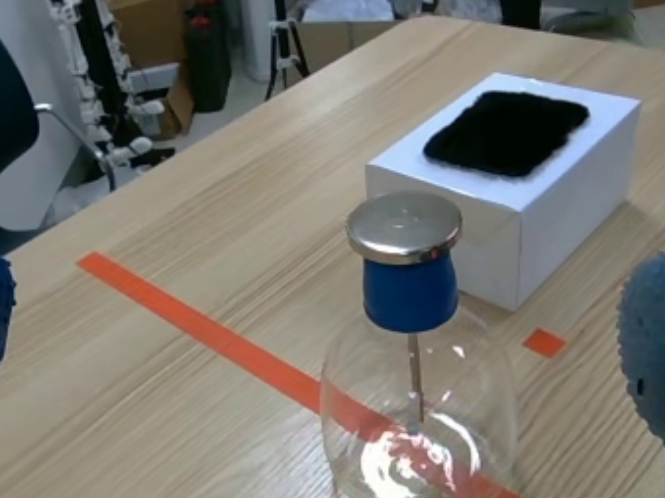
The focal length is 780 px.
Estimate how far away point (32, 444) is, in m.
0.470
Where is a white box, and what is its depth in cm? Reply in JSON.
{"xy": [524, 224], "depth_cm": 45.3}
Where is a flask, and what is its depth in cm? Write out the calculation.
Pixel: (420, 426)
Edges: (326, 357), (505, 357)
Size in pixels = 505 - 326 = 179 px
Real size ≈ 8.2 cm
Depth = focal length × real size / size in pixels = 780 × 8.2 / 179 = 35.7 cm
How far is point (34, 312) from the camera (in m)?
0.577
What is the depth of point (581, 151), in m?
0.481
